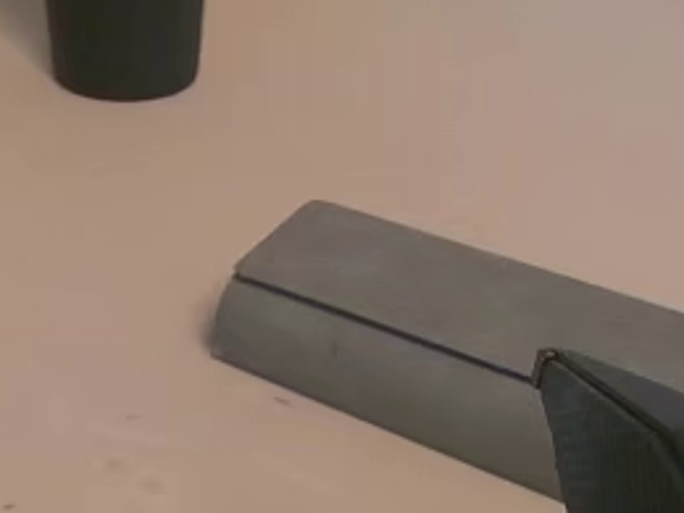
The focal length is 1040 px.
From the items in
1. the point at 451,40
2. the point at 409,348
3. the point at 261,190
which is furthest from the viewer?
the point at 451,40

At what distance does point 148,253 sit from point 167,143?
75mm

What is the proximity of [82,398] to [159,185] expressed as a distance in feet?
0.382

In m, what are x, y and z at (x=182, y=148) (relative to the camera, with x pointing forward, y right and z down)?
(0.389, -0.060, -0.041)

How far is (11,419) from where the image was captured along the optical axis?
0.254 meters

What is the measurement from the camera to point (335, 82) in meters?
0.453

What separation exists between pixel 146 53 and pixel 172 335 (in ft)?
0.512

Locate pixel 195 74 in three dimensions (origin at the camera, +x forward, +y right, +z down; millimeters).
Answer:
(440, -62, -77)

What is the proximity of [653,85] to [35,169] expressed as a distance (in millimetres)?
277

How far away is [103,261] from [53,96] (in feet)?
0.406

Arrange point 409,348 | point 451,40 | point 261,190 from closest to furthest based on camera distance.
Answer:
point 409,348 < point 261,190 < point 451,40

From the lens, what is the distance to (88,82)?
412 mm

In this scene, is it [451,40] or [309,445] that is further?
[451,40]

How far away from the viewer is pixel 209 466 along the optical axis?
0.253 m

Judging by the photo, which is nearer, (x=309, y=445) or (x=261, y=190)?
(x=309, y=445)

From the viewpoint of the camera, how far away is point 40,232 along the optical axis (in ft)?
1.075

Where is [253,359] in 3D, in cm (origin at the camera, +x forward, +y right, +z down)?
(27.8, -2.4, 2.8)

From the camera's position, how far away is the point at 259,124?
16.20 inches

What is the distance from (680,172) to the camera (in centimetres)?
41.8

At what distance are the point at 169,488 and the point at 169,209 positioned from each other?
0.129 meters

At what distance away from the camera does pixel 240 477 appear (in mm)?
252

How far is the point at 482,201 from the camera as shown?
38.0cm
